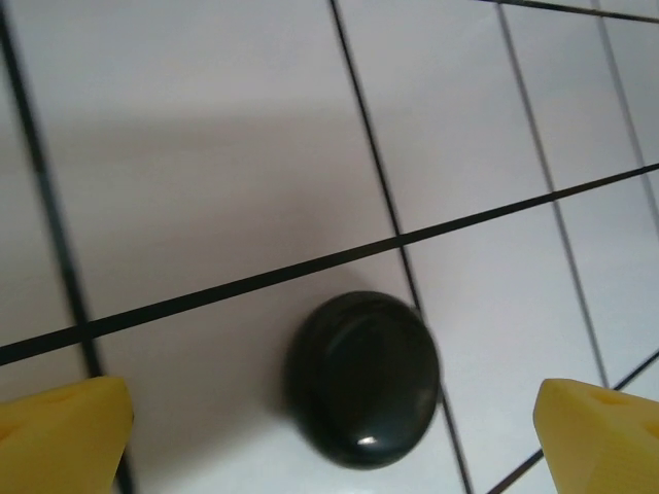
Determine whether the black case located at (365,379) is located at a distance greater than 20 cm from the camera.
No
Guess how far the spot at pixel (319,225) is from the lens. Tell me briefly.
The spot at pixel (319,225) sits about 13.0 cm away.
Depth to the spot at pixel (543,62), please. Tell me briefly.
20.9 cm or so.
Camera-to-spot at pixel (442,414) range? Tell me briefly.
14.4 cm.
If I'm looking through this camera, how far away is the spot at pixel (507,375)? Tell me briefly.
16.3 cm.
